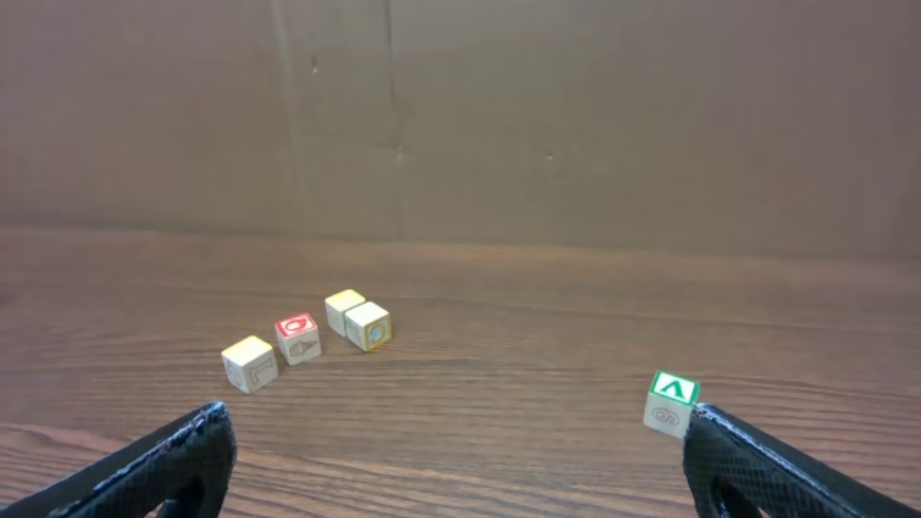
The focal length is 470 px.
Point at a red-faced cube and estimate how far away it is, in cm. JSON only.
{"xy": [295, 330], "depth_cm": 40.5}
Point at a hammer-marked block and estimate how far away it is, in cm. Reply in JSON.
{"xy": [251, 367], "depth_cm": 37.1}
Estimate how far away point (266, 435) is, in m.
0.336
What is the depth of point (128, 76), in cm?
63.3
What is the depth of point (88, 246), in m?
0.658
